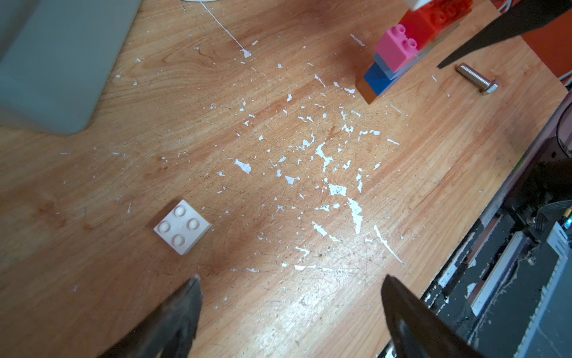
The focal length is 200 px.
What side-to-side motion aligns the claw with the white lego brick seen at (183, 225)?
9.2 centimeters left
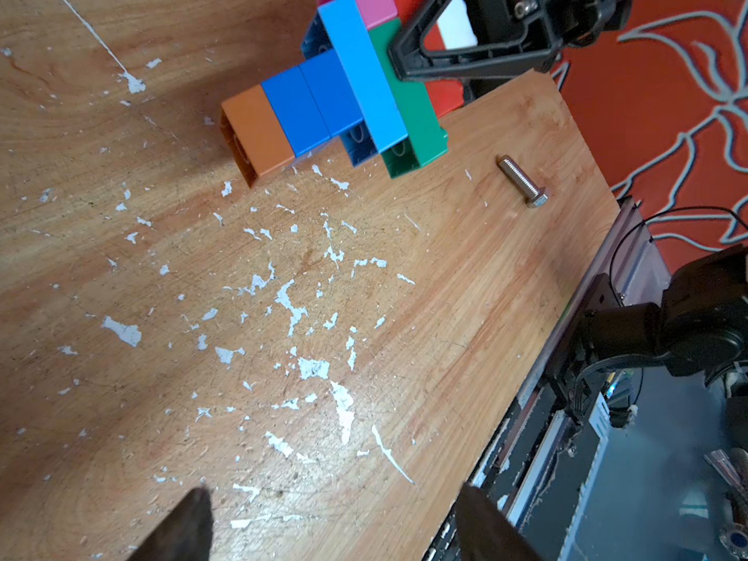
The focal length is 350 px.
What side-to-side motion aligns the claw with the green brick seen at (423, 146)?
5.2 centimeters right
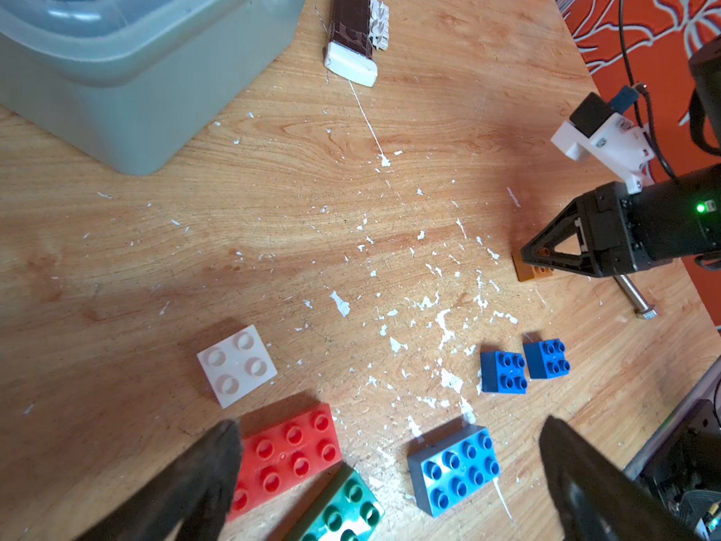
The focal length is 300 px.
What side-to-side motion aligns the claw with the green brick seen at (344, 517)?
2.4 centimeters left
